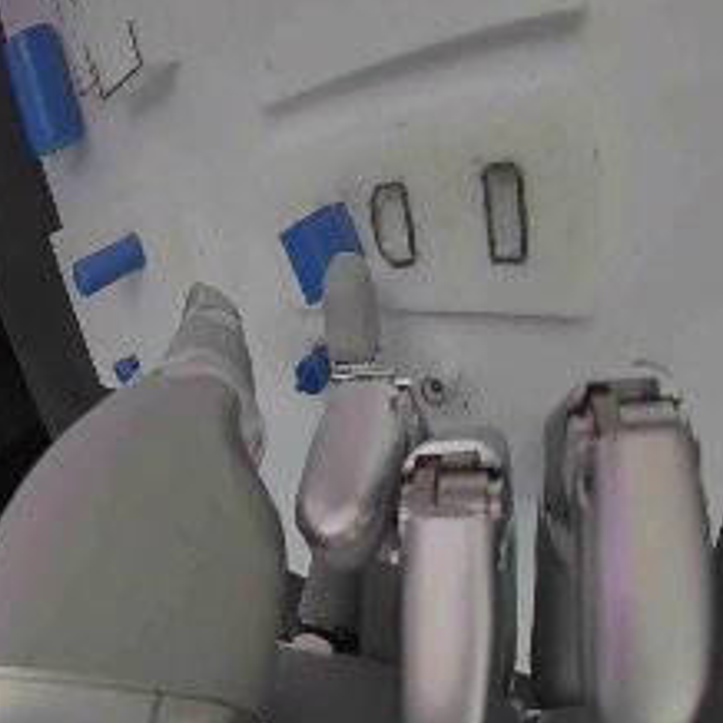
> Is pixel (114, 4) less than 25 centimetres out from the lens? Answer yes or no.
yes
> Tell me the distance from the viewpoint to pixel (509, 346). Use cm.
roughly 14.7 centimetres
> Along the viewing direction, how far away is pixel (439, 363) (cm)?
roughly 16.3 centimetres
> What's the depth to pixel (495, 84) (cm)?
roughly 12.0 centimetres
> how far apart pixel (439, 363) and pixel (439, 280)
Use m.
roughly 0.029 metres
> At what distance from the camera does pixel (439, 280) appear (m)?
roughly 0.144 metres
